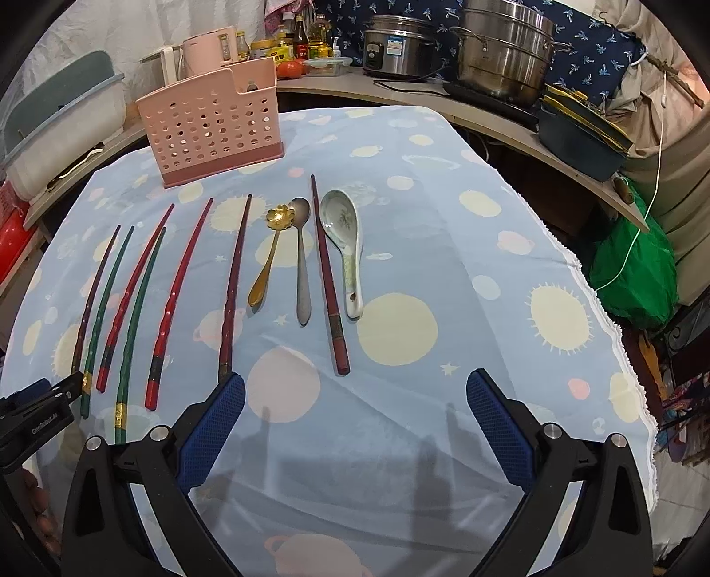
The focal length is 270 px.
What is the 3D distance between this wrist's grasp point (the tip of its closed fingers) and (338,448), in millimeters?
46

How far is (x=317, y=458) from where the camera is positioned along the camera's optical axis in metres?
0.129

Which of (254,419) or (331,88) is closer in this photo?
(254,419)

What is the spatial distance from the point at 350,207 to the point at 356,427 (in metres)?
0.167

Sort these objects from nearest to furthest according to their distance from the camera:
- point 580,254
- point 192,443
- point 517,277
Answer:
point 192,443 → point 517,277 → point 580,254

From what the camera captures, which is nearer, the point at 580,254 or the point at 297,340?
the point at 297,340

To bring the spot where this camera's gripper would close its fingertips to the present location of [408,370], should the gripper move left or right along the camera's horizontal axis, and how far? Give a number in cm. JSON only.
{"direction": "right", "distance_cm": 3.0}

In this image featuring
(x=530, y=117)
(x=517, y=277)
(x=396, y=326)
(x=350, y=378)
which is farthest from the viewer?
(x=530, y=117)

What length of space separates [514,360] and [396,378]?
0.082m

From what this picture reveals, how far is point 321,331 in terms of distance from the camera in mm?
178

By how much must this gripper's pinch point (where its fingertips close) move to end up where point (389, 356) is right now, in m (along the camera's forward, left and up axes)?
(0.037, -0.019, 0.001)

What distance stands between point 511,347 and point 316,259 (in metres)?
0.161

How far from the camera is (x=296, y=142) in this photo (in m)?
0.357

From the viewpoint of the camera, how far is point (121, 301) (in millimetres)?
187

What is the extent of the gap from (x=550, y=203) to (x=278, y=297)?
696 millimetres

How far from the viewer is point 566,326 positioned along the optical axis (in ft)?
0.557

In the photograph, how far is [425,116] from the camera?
403mm

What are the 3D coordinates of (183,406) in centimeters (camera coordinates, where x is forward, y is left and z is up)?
(14.3, 11.3, -7.0)

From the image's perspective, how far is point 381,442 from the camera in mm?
134

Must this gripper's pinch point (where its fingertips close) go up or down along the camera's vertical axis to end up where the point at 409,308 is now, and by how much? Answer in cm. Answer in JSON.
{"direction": "up", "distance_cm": 3.0}

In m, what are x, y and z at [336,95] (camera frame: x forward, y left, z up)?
(0.561, 0.052, 0.517)

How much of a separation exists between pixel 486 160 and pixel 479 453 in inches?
24.07

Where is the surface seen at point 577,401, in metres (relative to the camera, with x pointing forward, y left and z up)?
(0.132, -0.150, -0.070)

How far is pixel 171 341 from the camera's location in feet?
0.558

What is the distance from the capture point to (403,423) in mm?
140

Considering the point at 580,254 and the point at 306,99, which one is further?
the point at 306,99

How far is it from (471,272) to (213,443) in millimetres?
201
